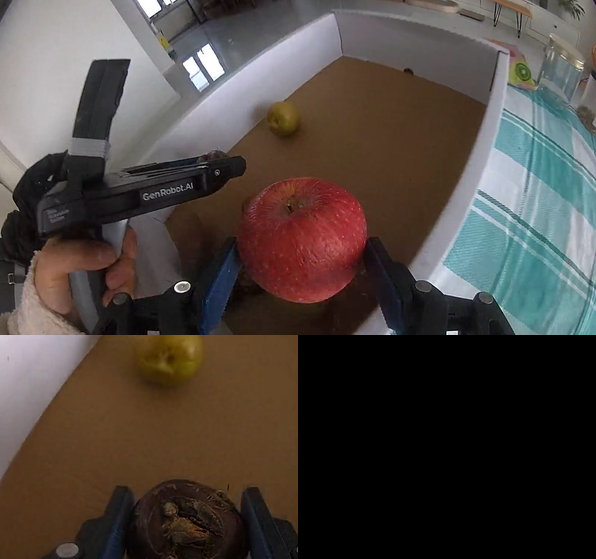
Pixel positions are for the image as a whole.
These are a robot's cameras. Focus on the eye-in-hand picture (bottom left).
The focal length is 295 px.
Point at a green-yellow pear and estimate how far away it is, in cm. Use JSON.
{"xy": [169, 353], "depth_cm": 18.7}
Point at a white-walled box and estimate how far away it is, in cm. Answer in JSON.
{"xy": [47, 370], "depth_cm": 15.7}
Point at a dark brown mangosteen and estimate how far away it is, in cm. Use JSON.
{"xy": [187, 542], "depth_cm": 8.9}
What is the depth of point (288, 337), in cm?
27.9
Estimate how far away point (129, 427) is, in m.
0.20
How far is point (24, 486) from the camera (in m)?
0.16
